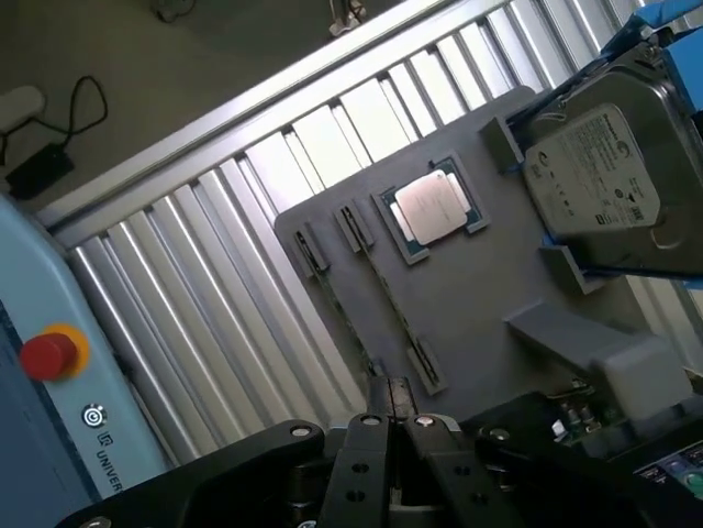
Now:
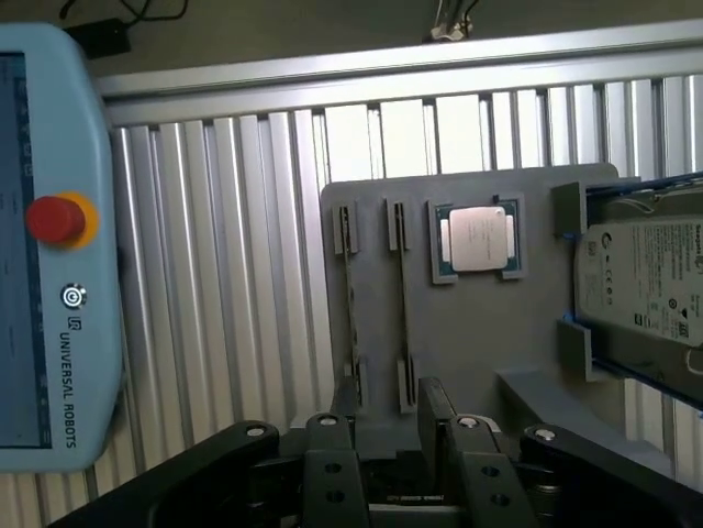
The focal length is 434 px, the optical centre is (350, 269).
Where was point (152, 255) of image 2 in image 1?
[150, 348]
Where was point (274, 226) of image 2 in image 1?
[246, 275]
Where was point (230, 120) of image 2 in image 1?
[166, 198]
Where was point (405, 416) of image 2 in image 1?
[437, 395]
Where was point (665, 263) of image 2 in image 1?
[596, 160]
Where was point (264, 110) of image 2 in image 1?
[192, 176]
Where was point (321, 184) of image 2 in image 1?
[271, 219]
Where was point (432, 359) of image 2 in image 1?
[439, 333]
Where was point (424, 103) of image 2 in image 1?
[332, 107]
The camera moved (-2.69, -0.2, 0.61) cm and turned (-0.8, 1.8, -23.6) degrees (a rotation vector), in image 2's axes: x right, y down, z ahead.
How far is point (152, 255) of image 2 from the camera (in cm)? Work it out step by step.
Match in image 1: (150, 348)
Lens distortion: small
Without the rotation = (150, 348) rotated by (0.8, -1.8, 23.6) degrees = (120, 252)
Shift in x = 120 - 152 = -32 px
Pixels from centre = 120 - 350 = -230 px
Depth = (focal length * move right - pixels from centre * move ahead) / shift = (434 * (-2.69) - (-230) * 0.61) / (-32) = (-1167.46 - (-140.3)) / (-32) = -1027.16 / (-32) = 32.1 cm
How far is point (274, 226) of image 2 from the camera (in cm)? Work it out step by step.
Match in image 1: (246, 275)
Lens distortion: small
Without the rotation = (246, 275) rotated by (0.8, -1.8, 23.6) degrees = (239, 224)
Shift in x = 239 - 274 = -35 px
Pixels from centre = 239 - 350 = -111 px
Depth = (focal length * move right - pixels from centre * move ahead) / shift = (434 * (-2.69) - (-111) * 0.61) / (-35) = (-1167.46 - (-67.71)) / (-35) = -1099.75 / (-35) = 31.4 cm
